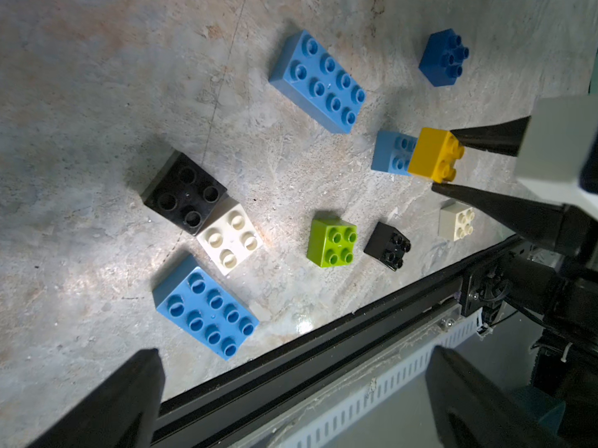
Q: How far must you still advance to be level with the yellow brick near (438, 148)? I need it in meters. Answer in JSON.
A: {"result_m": 0.14}
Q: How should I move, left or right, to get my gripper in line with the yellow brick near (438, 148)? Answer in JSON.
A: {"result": "right"}
